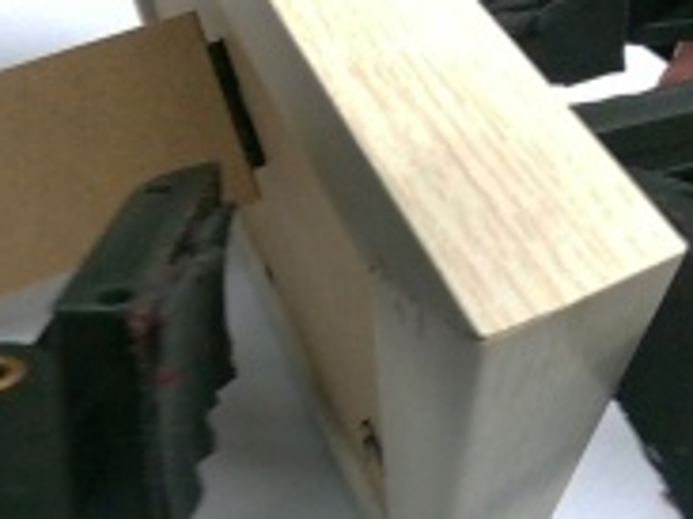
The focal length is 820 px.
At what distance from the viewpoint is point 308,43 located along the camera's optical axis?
67mm

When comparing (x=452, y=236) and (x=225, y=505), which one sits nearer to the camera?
(x=452, y=236)

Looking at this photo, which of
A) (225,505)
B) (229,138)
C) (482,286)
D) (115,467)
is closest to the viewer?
(482,286)

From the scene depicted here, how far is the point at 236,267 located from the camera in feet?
0.984

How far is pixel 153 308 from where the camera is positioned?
7.6cm

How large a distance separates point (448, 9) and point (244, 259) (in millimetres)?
236

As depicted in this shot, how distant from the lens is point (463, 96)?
0.208ft

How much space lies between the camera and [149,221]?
0.308 ft

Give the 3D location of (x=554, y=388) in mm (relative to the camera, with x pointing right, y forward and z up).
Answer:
(17, 68, -10)

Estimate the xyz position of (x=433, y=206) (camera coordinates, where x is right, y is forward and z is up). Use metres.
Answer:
(0.006, 0.058, 0.004)

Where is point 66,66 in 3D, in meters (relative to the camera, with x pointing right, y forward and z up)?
(-0.058, 0.167, 0.040)

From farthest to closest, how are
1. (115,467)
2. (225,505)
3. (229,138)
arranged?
1. (225,505)
2. (229,138)
3. (115,467)

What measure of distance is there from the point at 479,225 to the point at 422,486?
6.4 cm

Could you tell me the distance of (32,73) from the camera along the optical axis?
16.9 cm

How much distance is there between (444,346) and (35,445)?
0.103ft

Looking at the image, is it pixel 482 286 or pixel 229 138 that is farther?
pixel 229 138

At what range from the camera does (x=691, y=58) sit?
192 millimetres

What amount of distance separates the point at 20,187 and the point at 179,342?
0.384 feet

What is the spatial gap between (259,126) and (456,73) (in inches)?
3.92

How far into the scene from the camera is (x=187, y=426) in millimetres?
85

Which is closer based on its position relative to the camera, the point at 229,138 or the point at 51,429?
the point at 51,429

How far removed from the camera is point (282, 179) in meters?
0.168

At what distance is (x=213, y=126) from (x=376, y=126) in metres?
0.111
